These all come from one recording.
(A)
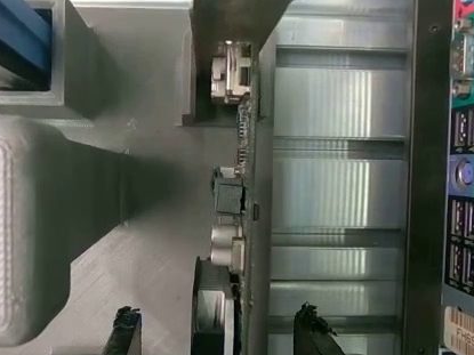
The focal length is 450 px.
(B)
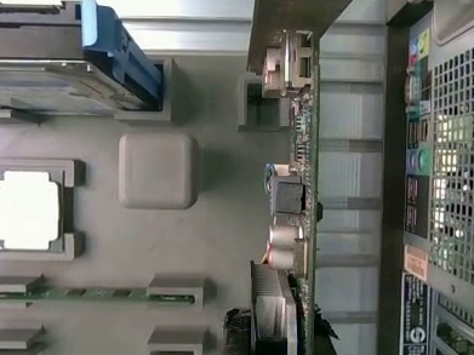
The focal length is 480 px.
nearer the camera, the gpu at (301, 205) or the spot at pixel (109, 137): gpu at (301, 205)
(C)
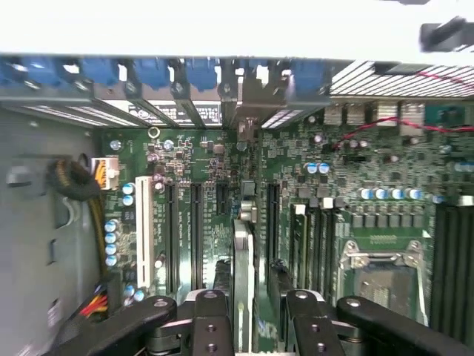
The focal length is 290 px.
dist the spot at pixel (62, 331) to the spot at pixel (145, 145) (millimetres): 138
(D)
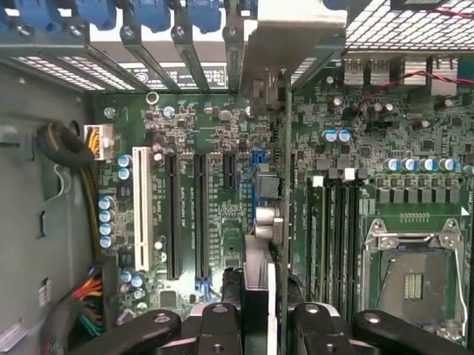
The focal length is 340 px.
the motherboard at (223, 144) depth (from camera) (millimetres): 245
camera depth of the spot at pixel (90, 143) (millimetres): 214
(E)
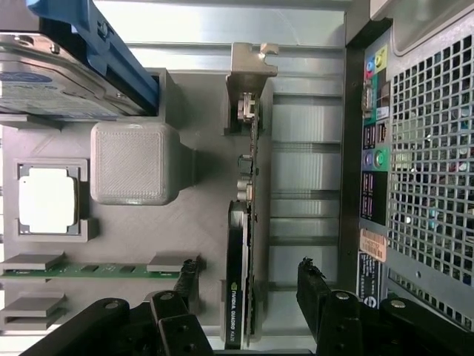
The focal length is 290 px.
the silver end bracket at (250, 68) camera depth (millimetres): 118
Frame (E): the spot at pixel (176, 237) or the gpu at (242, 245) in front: gpu at (242, 245)
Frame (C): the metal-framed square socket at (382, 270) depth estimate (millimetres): 245
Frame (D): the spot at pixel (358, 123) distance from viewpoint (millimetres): 244
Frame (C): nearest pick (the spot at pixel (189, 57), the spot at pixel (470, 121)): spot at pixel (189, 57)
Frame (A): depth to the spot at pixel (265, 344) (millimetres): 202
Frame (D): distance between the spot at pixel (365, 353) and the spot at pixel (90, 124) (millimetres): 222
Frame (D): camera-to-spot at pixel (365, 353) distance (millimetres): 94
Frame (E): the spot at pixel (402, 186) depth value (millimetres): 177
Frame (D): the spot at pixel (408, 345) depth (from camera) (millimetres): 87
